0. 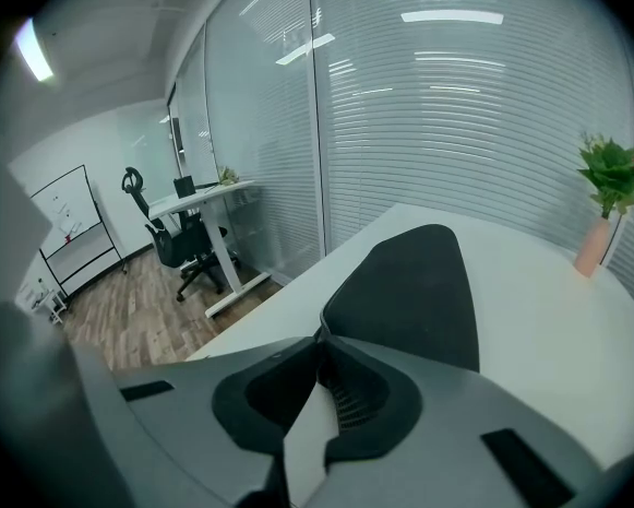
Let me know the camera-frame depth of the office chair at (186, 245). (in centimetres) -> 113 centimeters.
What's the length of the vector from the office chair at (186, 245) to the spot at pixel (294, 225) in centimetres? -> 95 centimeters.
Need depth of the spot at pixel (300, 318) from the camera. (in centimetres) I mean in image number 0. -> 15 centimeters.
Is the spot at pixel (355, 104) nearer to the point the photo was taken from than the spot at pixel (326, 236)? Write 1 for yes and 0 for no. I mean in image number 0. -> 1
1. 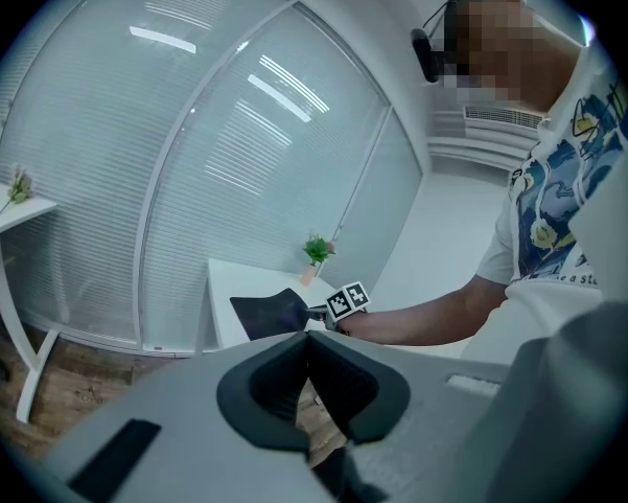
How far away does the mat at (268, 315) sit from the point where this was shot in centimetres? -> 51 centimeters.
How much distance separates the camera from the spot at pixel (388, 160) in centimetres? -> 128 centimeters.
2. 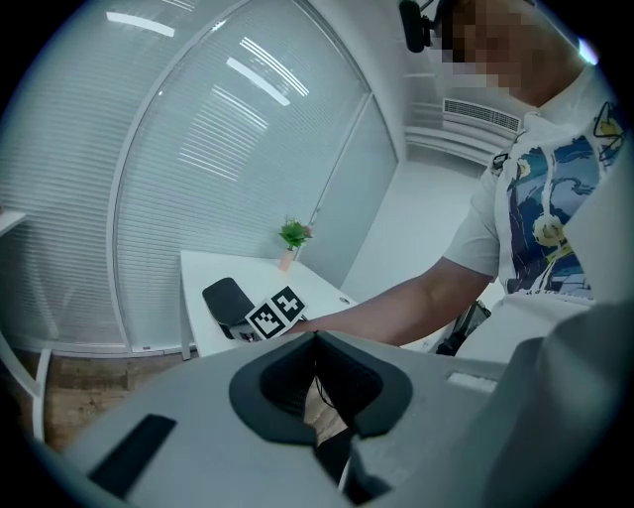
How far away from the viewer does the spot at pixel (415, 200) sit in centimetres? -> 179 centimeters.
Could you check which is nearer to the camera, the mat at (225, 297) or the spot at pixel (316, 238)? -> The mat at (225, 297).
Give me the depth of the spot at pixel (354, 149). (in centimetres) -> 112 centimeters.
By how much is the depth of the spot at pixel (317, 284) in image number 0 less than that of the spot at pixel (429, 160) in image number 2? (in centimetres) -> 154 centimeters.
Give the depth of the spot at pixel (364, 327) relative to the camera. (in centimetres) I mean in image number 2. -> 24 centimeters.
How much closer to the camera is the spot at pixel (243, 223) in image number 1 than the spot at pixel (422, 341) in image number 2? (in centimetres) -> 77 centimeters.
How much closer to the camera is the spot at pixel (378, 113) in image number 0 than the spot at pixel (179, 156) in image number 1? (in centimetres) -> 6 centimeters.
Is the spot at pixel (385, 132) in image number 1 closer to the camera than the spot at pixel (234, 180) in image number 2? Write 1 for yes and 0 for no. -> 0
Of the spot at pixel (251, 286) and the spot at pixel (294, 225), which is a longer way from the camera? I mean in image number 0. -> The spot at pixel (251, 286).
